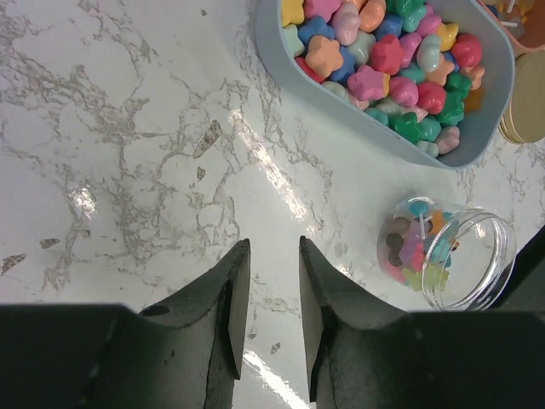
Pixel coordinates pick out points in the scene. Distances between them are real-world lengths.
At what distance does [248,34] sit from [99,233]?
0.487 feet

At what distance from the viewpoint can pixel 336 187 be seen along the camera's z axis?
0.253 m

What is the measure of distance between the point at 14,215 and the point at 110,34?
0.108 meters

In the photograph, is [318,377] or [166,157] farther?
[166,157]

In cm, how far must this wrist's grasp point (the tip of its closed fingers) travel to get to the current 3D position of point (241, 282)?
4.1

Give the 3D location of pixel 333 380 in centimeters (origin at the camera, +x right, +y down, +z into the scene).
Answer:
(1.0, 3.3, 6.2)

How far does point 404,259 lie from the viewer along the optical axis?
25.9 cm

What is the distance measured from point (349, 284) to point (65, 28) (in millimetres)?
184

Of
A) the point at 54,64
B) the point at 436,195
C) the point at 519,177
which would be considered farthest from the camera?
the point at 519,177

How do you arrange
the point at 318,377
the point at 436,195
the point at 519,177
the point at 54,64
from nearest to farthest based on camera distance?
the point at 318,377 → the point at 54,64 → the point at 436,195 → the point at 519,177

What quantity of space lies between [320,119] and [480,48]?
0.129 m

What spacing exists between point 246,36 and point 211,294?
0.565ft

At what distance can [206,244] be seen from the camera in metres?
0.221

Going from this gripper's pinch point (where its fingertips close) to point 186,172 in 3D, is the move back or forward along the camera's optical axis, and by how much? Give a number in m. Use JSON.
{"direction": "forward", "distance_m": 0.056}

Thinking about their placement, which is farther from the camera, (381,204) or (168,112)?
(381,204)

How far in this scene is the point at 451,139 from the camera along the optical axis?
0.836ft

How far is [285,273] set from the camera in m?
0.251

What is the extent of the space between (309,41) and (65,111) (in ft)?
0.464

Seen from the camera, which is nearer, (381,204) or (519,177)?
(381,204)

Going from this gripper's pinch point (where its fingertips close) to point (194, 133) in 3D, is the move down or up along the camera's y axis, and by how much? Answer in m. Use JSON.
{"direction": "up", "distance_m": 0.063}

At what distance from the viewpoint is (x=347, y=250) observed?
270mm

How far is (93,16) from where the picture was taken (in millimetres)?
170

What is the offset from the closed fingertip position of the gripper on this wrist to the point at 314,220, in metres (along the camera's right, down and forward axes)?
(0.030, -0.008, 0.102)

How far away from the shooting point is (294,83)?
0.648 feet

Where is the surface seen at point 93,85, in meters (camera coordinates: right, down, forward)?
(-0.098, -0.064, 0.176)

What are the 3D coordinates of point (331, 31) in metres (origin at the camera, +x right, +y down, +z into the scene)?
(0.033, -0.106, 0.202)

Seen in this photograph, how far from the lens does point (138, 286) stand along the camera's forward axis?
20.9cm
